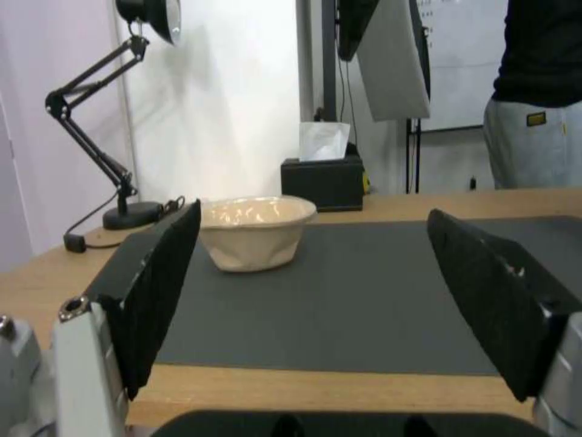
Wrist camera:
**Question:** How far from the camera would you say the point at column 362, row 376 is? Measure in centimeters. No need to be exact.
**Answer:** 28

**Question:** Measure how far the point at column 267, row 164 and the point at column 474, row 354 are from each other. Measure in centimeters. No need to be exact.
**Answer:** 68

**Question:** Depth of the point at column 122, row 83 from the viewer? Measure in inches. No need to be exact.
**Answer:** 35

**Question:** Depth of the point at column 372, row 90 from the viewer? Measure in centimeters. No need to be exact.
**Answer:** 195

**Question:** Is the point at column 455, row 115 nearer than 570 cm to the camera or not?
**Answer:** yes

